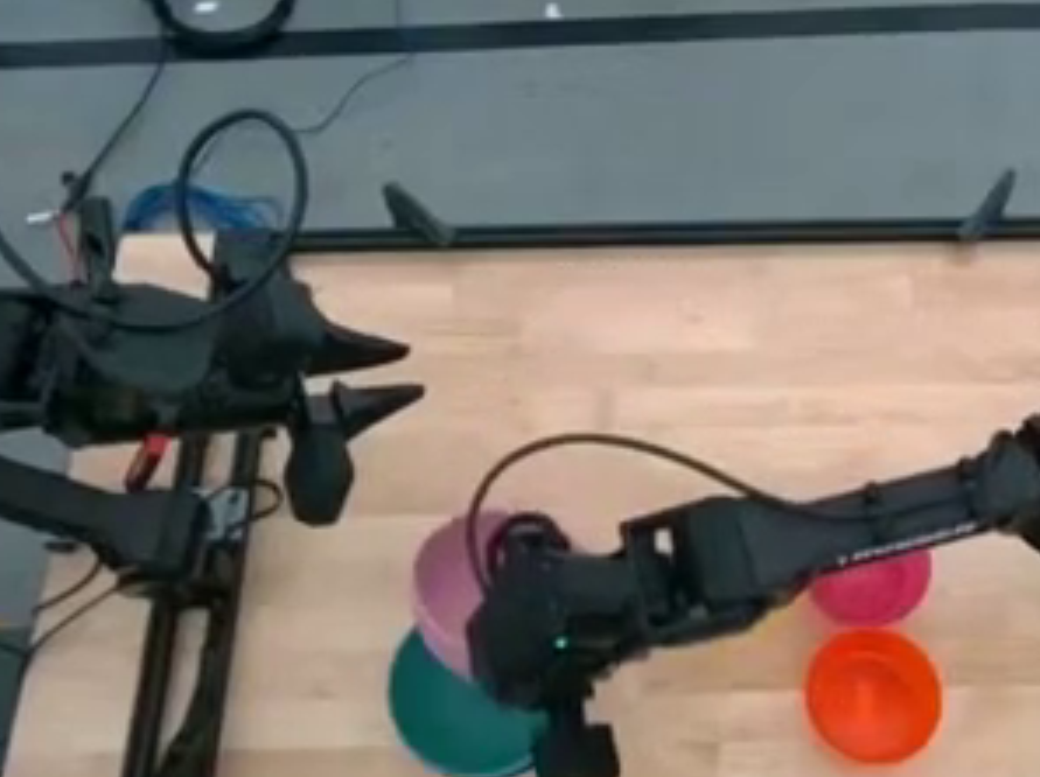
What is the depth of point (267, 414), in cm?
68.4
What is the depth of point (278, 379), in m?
0.663
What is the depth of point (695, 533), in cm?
67.1
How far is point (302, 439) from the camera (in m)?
0.661
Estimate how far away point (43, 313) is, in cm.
64.2
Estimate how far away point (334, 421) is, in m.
0.683
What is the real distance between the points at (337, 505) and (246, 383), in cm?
9.0
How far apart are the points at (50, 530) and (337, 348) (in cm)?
31.9
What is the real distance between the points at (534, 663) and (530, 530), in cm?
11.4
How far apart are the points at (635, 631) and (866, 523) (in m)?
0.161
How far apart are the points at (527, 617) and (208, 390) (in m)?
0.228
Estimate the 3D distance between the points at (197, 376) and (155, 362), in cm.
8.3
